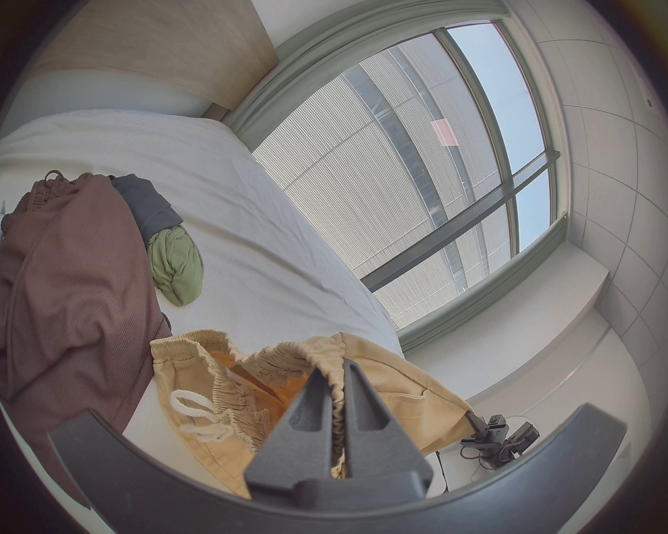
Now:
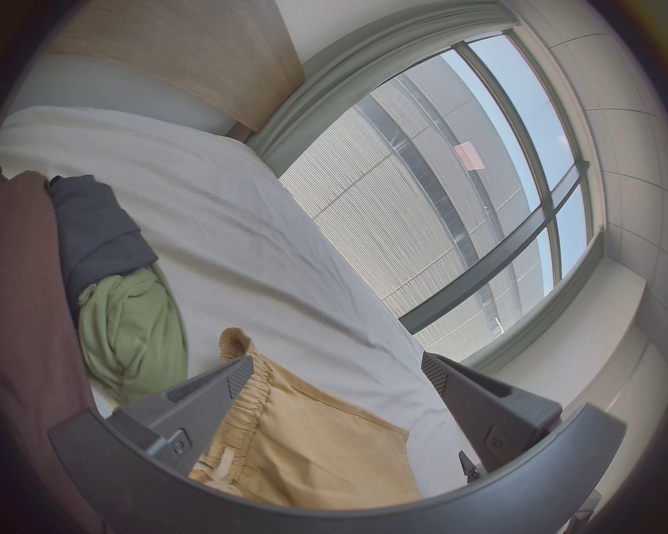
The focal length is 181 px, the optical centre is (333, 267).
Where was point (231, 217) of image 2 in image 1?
[217, 193]
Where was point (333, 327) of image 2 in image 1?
[291, 271]
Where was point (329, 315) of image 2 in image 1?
[289, 263]
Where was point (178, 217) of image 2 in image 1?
[185, 195]
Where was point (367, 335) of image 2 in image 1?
[321, 281]
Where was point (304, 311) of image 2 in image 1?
[269, 257]
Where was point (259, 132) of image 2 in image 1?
[234, 111]
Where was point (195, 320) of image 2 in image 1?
[203, 256]
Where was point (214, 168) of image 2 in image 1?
[200, 153]
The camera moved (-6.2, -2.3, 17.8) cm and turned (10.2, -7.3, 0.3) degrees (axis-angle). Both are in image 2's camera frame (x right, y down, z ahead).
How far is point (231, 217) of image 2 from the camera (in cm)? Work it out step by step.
Match in image 1: (217, 193)
Lens distortion: too large to triangulate
Depth by eye ≈ 35.0 cm
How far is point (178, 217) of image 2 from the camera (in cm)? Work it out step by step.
Match in image 1: (185, 195)
Lens distortion: too large to triangulate
Depth by eye ≈ 22.3 cm
